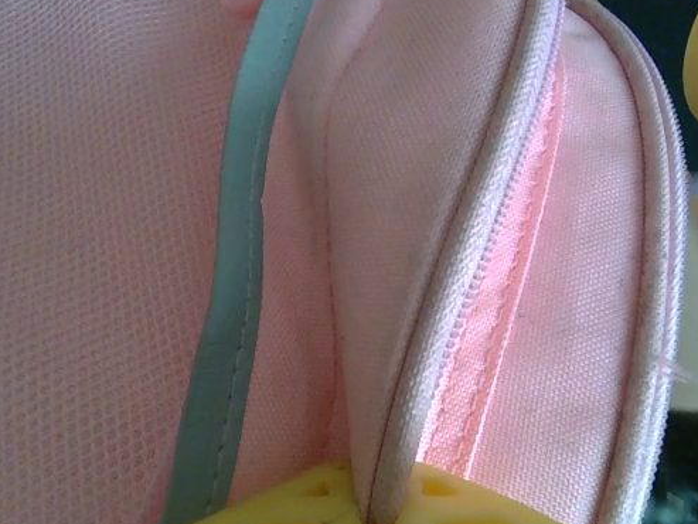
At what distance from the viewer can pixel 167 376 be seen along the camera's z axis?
126mm

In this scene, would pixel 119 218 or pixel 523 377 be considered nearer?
pixel 523 377

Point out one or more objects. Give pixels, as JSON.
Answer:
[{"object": "zipper", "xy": [482, 299]}, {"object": "grey-green trim strip", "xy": [237, 244]}]

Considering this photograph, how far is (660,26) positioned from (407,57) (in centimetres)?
52.3

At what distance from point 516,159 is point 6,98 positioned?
137 millimetres

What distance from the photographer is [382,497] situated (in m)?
0.075

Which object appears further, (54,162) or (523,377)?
(54,162)

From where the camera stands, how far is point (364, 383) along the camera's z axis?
85mm

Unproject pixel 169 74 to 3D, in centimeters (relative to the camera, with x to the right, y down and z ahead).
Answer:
(-5.0, -5.2, 16.0)

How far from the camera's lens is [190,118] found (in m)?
0.154

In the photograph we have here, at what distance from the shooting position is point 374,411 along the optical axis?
8.0 centimetres

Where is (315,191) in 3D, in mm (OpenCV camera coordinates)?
(-7, -15, 122)

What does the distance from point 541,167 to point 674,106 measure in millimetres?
500

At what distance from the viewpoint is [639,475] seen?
0.305 feet

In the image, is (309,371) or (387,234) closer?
(387,234)

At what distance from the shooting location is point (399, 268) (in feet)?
0.280

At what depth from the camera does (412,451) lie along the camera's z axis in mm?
77
